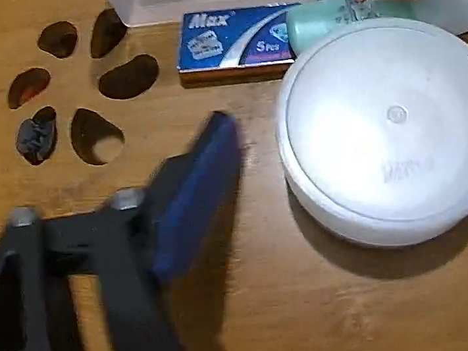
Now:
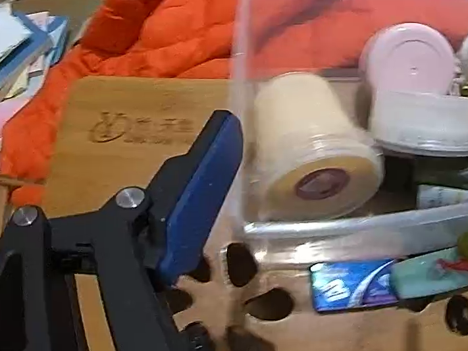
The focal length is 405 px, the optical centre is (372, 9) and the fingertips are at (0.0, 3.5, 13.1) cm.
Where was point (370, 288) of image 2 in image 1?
[255, 42]
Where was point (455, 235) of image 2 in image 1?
out of view
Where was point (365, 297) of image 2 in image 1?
[246, 53]
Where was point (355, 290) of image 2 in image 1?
[234, 44]
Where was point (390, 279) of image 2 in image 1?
[285, 30]
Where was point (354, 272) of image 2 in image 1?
[236, 21]
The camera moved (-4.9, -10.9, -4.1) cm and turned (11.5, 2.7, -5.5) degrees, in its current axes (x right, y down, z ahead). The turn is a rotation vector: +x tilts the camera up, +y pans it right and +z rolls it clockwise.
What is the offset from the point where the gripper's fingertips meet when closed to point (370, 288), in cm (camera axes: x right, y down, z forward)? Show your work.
In image 1: (255, 42)
Lens distortion: too large to triangulate
Depth by eye ≈ 17.2 cm
Right of the camera ≈ -0.1 cm
Down from the camera ≈ 14.4 cm
From the fingertips = (right, down, depth) - fingertips = (-0.1, 14.4, 17.2) - (0.0, 3.5, 13.1) = (-0.1, 10.9, 4.1) cm
Would the fingertips close on that exact spot? no
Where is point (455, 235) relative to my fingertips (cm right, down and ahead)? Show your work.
In image 1: out of view, so can't triangulate
Depth by eye ≈ 17.8 cm
Right of the camera ≈ 4.2 cm
Down from the camera ≈ 11.4 cm
From the fingertips = (right, down, depth) - fingertips = (4.2, 11.4, 17.8) - (0.0, 3.5, 13.1) = (4.2, 7.9, 4.7) cm
Would the fingertips close on that exact spot? no
